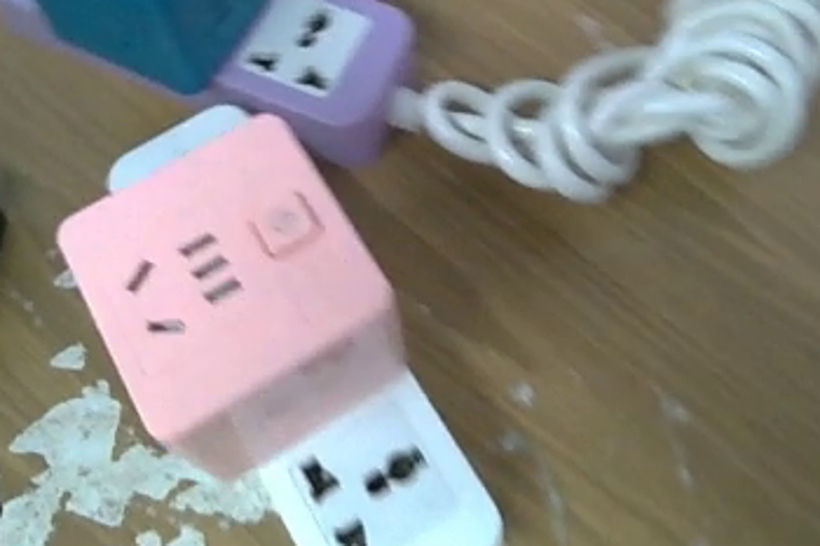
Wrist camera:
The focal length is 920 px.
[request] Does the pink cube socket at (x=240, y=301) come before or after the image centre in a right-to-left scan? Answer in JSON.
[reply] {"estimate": "after"}
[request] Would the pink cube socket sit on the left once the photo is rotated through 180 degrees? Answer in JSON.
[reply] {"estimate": "no"}
